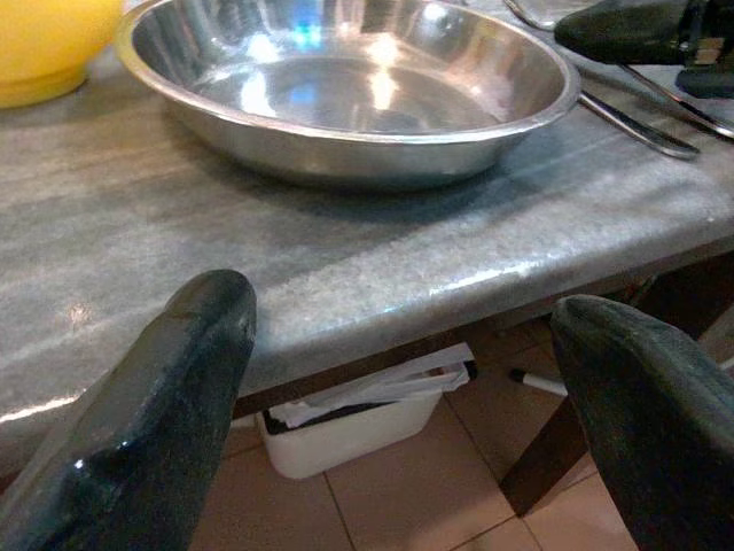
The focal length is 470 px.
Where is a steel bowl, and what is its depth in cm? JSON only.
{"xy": [343, 92], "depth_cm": 20.0}
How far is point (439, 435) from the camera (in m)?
0.86
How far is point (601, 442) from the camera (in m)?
0.08
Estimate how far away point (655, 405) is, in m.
0.07
